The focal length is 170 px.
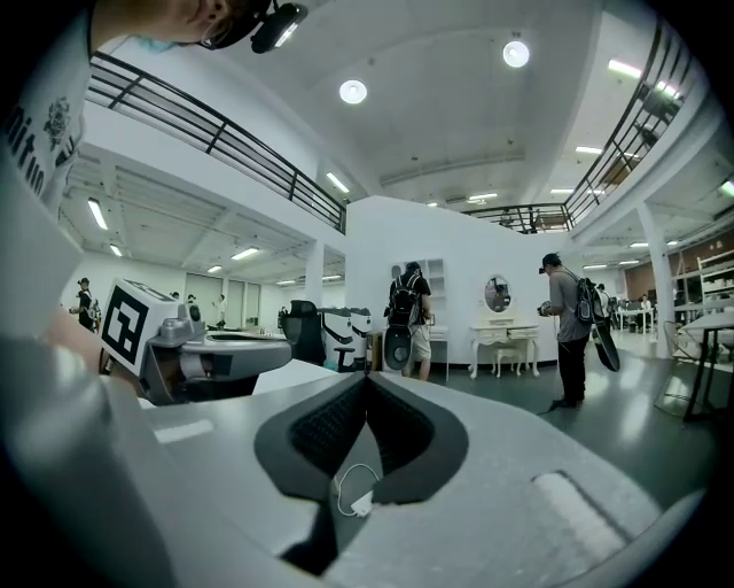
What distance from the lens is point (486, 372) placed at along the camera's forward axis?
212.7 cm

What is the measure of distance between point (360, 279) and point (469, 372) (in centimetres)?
248.9

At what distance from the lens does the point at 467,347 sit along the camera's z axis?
7.995 ft

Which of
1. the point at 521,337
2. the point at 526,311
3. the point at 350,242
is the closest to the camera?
the point at 521,337

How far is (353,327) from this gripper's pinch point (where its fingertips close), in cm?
267.3

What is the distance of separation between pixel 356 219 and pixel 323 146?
206.3 cm

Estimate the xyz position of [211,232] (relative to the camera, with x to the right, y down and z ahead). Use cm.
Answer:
(-283.7, -101.3, 248.4)

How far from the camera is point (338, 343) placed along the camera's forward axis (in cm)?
222.2

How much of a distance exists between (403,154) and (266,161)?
431.2 cm

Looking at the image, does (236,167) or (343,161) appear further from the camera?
(343,161)

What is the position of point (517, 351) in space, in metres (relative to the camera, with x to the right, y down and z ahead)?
(2.031, 0.861, 1.815)

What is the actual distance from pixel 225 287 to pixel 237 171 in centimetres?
476.1

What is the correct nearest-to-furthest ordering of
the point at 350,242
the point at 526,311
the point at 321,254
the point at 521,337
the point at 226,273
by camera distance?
1. the point at 521,337
2. the point at 526,311
3. the point at 321,254
4. the point at 350,242
5. the point at 226,273

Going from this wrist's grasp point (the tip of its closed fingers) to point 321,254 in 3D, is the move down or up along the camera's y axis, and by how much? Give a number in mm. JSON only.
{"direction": "up", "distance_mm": 678}

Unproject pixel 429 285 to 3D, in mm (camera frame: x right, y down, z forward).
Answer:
(1029, -40, 2734)

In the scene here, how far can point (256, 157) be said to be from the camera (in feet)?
6.75

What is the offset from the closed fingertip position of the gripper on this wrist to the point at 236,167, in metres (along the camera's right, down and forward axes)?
(-1.853, -1.788, 1.742)

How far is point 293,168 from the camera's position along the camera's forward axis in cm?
265.1

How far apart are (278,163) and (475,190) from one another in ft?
22.48

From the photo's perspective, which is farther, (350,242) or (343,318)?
(350,242)

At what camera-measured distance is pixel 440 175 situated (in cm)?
524.6

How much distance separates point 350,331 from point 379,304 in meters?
0.89

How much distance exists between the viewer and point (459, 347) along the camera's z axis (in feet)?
8.16

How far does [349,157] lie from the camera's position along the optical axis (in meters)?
4.20

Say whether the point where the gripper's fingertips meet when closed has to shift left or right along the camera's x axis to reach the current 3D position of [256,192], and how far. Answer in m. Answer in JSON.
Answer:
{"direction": "left", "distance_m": 1.486}

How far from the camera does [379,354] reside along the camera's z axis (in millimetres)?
2636

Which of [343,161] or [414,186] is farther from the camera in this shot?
[414,186]
